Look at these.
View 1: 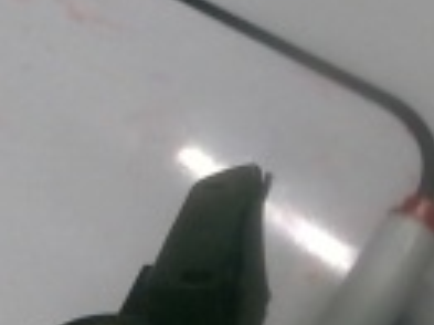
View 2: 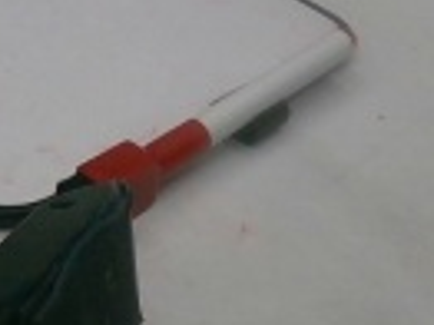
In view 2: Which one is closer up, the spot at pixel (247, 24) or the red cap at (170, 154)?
I'd say the red cap at (170, 154).
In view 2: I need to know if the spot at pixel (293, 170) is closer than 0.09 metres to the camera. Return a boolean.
False
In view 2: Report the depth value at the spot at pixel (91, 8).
Estimated at 0.261 metres.
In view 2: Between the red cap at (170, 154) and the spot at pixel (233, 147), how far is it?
About 0.029 metres, straight-line.
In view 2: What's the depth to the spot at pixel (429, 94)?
That's 0.255 metres.
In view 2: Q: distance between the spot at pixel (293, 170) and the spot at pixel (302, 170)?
approx 0.003 metres
